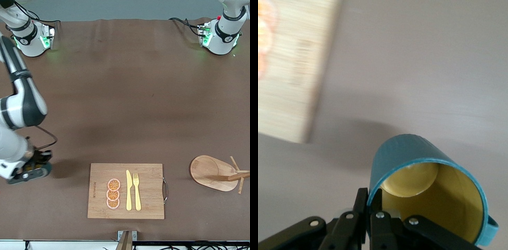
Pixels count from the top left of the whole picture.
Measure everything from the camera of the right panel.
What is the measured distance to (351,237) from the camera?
0.093 meters

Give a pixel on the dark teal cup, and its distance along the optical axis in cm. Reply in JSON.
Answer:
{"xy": [424, 156], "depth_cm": 13.4}

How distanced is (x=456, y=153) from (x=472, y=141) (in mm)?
32

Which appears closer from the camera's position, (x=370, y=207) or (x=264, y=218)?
(x=370, y=207)

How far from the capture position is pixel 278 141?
33.0 centimetres

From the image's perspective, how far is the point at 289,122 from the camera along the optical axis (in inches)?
12.42

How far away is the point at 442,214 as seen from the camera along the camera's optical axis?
0.182m

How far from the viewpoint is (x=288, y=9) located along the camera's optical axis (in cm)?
29.5

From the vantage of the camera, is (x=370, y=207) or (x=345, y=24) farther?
(x=345, y=24)

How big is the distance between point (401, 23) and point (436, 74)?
0.093m

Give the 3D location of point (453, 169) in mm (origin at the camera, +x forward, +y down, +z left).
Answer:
(187, 42, -66)

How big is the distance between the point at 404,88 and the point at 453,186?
0.172m

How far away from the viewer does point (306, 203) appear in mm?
341

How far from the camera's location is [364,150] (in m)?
0.324

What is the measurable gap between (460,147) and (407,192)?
0.136 metres

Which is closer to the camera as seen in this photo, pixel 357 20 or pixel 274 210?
pixel 357 20

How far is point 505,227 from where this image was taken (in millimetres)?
323

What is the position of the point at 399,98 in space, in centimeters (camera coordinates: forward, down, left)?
(31.3, -4.1, -2.6)
